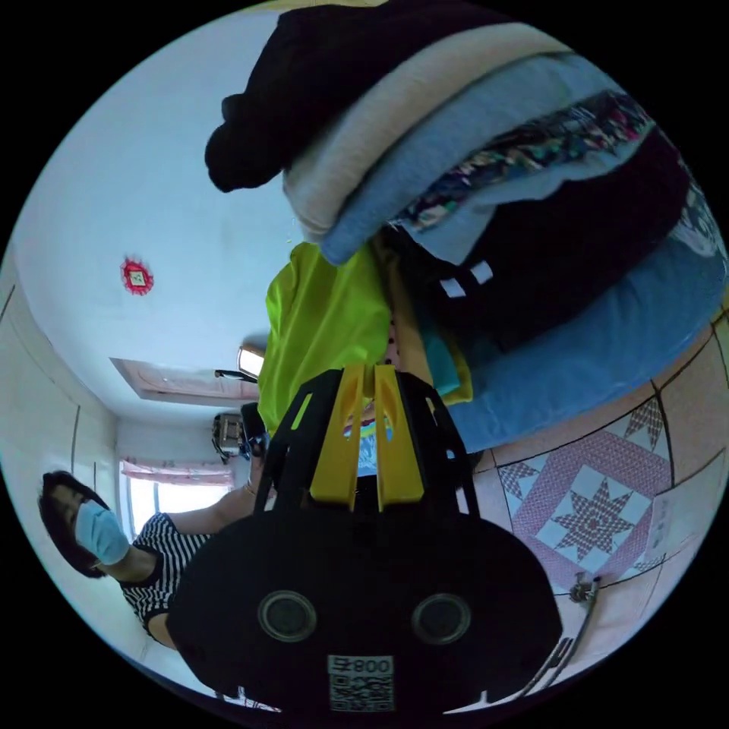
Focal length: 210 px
Q1. Is the spot at (206, 415) nearer the camera than the spot at (186, 330) is?
A1. No.

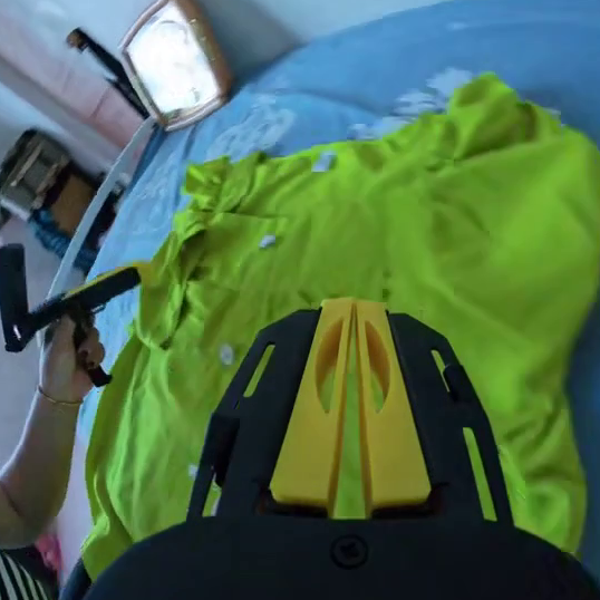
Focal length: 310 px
Q2. Is the spot at (223, 235) nearer the camera than the spot at (446, 468) is?
A2. No.

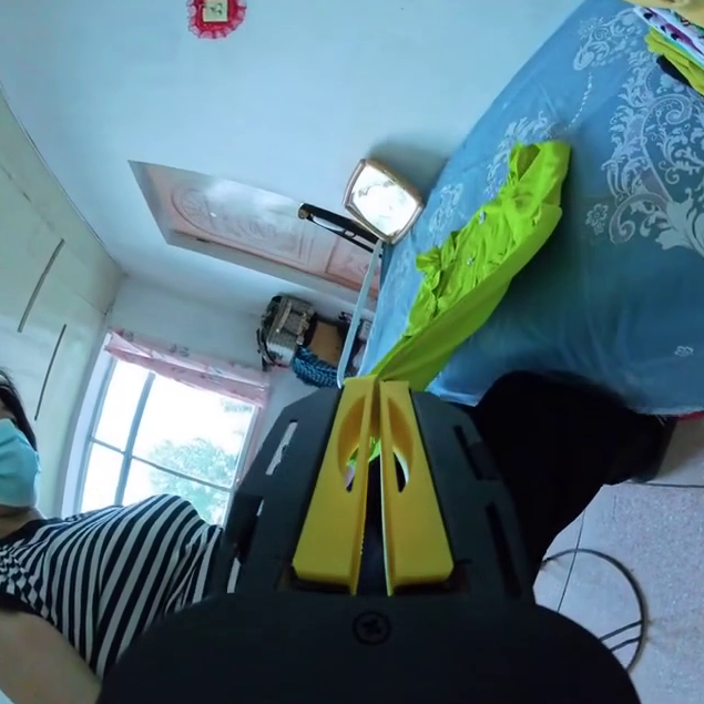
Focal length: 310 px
Q3. Is the spot at (175, 416) nearer the camera than the spot at (393, 308) is?
A3. No.

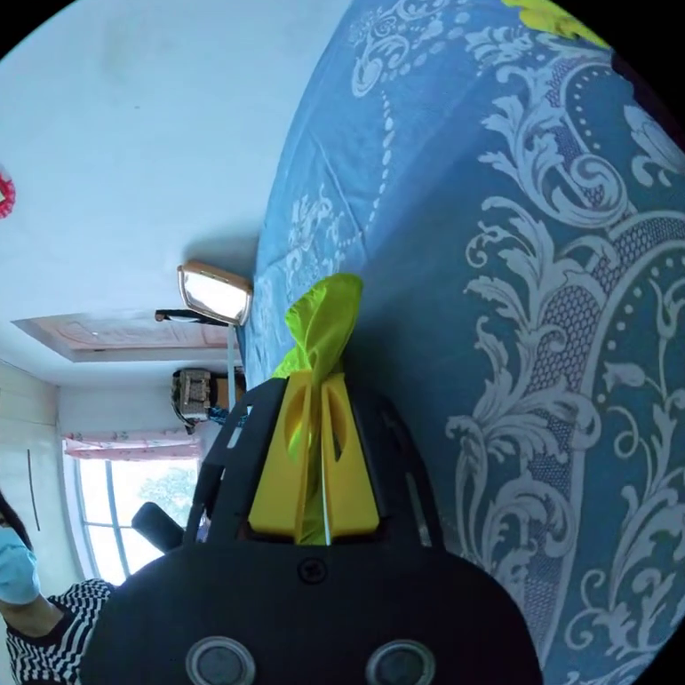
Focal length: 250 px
Q4. Is the spot at (270, 347) nearer the camera than the spot at (108, 339) is?
A4. Yes.

